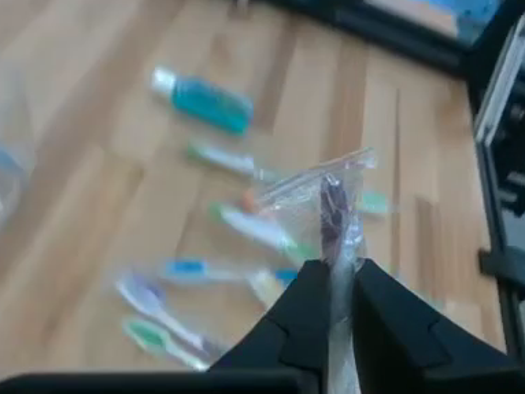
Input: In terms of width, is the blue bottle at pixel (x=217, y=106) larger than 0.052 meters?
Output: no
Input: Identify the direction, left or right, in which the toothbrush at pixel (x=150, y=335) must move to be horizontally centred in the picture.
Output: right
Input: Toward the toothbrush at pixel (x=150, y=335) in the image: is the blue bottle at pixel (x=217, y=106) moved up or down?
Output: down
